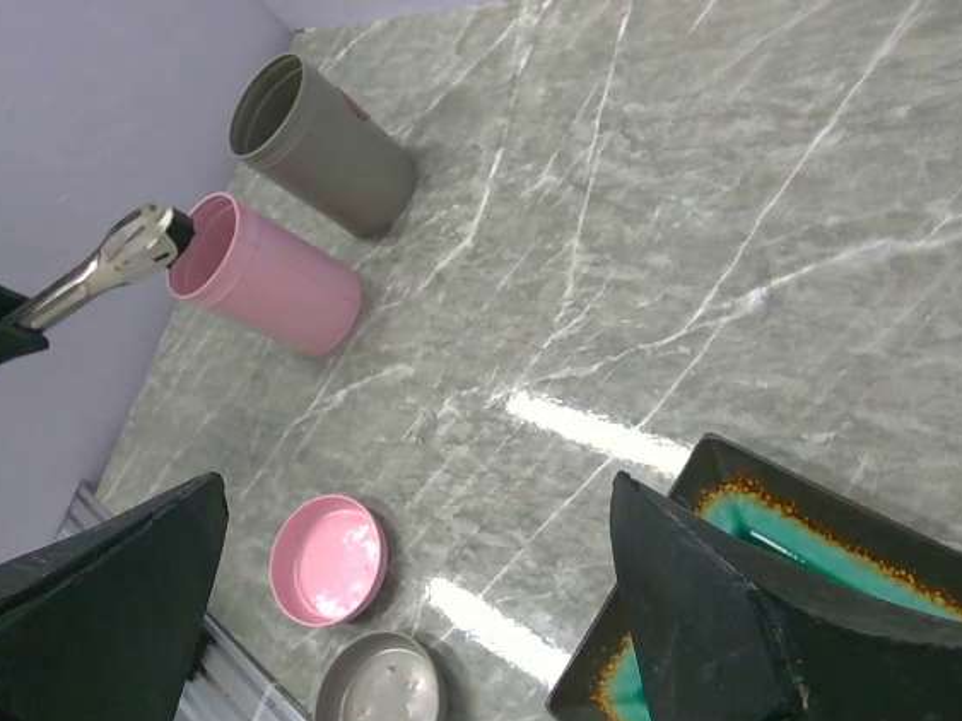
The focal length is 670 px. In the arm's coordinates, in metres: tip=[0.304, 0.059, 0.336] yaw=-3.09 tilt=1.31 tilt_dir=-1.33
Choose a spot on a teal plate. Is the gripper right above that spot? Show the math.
Teal plate: at (750, 496)
Where the gripper would land: (766, 601)
Error right in the picture ≈ 0.006 m (as if seen from straight overhead; perspective puts the point's pixel left of the landing spot)
Error up in the picture ≈ 0.058 m
Picture right, in the arm's axes = (cos(yaw), sin(yaw)) = (cos(-3.09), sin(-3.09)) = (-0.999, -0.052)
Picture up, in the arm's axes = (-sin(yaw), cos(yaw)) = (0.052, -0.999)
Move = error right × picture right + error up × picture up = 0.006 × (-0.999, -0.052) + 0.058 × (0.052, -0.999) = (-0.003, -0.058) m
Target = tip + move = (0.304, 0.059) + (-0.003, -0.058) = (0.301, 0.001) m
Length of the move = √((-0.003)² + (-0.058)²) = 0.058 m
Lined up (within 0.02 m)? 0.058 ≥ 0.02, so no
